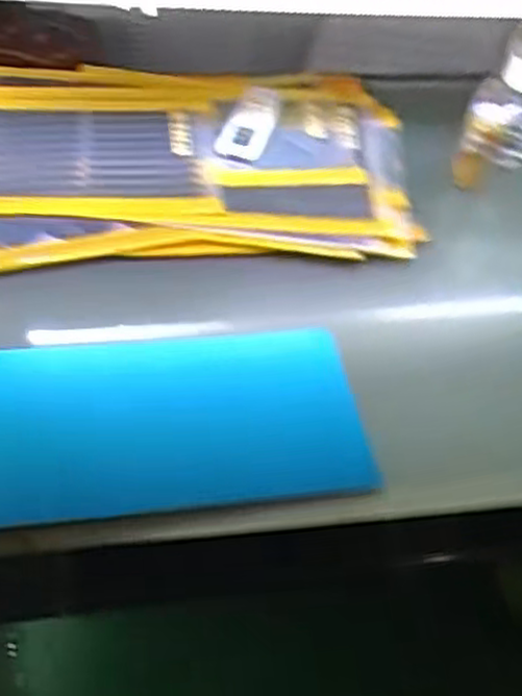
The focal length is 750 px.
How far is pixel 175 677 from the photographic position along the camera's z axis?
1.32 m

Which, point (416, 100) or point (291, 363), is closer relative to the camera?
point (291, 363)

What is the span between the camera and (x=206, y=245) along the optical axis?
91.9 cm

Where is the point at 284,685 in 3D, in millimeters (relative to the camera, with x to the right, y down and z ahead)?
(43, 617, 1357)

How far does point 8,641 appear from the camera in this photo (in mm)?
1323

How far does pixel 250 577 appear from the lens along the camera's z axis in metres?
0.77

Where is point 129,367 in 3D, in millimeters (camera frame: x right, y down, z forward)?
(-140, 21, 792)

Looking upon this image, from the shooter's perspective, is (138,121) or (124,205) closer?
(124,205)

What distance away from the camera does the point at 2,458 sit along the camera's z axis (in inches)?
32.23

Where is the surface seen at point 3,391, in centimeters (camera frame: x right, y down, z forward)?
(-27.4, 4.6, 78.8)

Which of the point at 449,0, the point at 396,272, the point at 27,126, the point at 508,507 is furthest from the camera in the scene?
the point at 396,272

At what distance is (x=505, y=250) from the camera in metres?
1.18

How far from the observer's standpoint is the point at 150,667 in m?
1.34

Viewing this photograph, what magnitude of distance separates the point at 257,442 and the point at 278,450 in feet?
0.09

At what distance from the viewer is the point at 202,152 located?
3.362 ft

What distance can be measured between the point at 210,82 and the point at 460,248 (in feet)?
1.49

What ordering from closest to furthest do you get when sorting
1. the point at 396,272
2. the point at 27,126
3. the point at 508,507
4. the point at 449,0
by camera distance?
the point at 508,507 < the point at 449,0 < the point at 27,126 < the point at 396,272

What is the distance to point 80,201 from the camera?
0.91 meters

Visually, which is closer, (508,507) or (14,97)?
(508,507)

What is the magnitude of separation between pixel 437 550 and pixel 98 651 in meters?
0.80

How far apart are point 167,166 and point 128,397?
1.184 ft

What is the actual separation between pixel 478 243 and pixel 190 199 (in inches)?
19.17

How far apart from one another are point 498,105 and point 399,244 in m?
0.24
